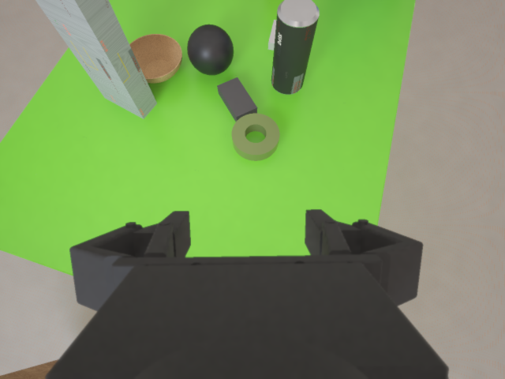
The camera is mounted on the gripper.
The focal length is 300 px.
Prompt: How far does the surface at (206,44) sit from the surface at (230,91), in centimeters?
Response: 7

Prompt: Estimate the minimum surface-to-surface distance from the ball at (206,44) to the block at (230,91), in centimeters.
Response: 2

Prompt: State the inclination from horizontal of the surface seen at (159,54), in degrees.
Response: 41

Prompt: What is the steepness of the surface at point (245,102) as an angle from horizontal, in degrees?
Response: 0

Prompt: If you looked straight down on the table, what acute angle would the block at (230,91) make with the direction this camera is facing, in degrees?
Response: 29

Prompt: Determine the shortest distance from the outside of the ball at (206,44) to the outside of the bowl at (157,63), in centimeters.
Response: 1

